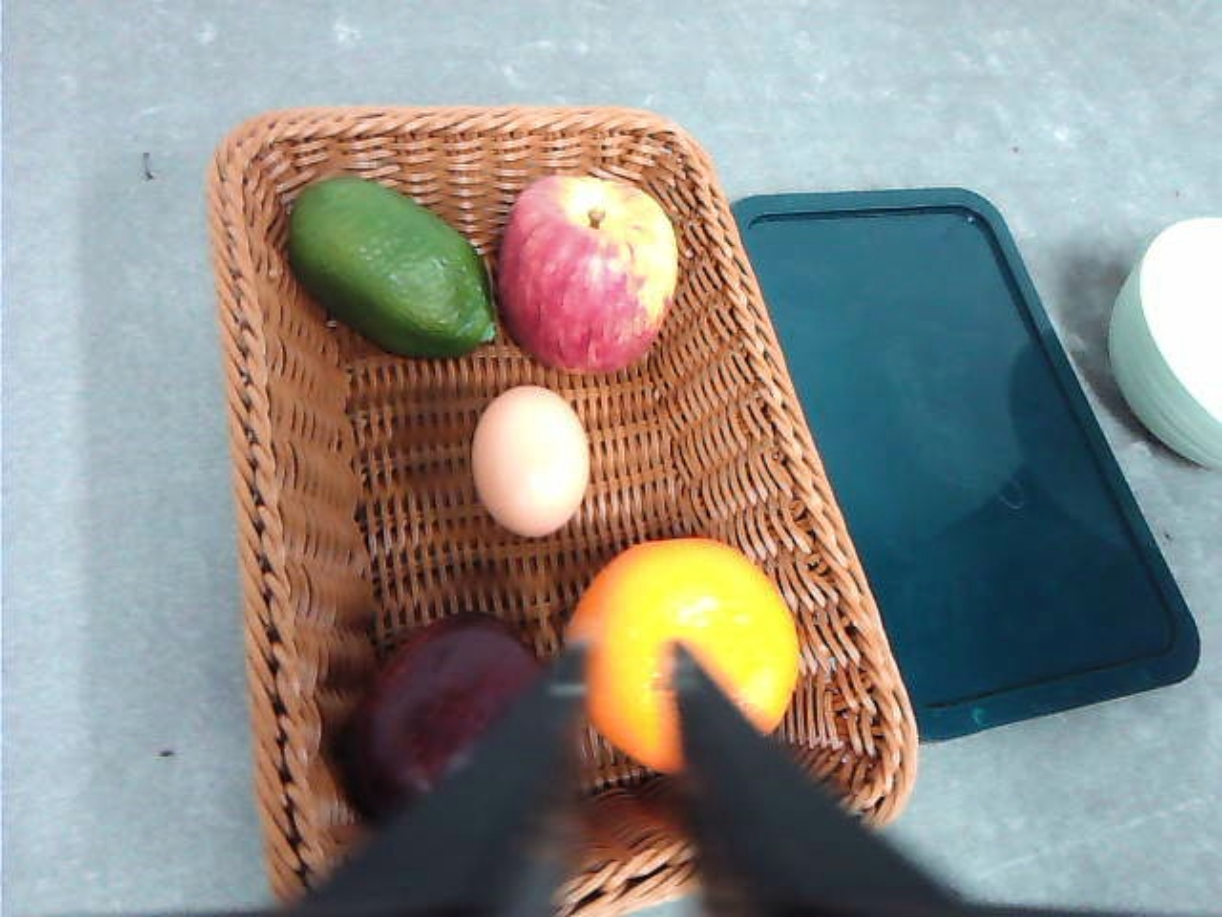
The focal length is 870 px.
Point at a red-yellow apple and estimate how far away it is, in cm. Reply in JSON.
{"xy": [589, 274], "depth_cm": 31.4}
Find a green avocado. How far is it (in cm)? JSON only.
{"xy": [392, 268], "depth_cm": 31.7}
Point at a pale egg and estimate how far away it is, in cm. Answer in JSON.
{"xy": [531, 461], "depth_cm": 30.8}
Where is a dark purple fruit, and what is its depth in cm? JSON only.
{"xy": [436, 709], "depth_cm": 24.6}
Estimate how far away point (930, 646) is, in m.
0.364
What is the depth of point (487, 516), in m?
0.338
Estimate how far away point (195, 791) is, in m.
0.287
